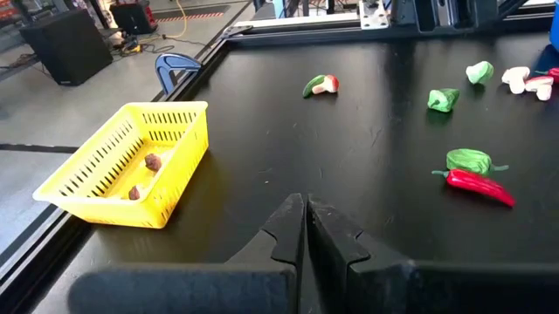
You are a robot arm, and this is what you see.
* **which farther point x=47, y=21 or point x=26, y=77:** Point x=26, y=77.
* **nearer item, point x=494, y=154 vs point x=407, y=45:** Point x=494, y=154.
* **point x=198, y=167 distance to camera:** 12.8 inches.
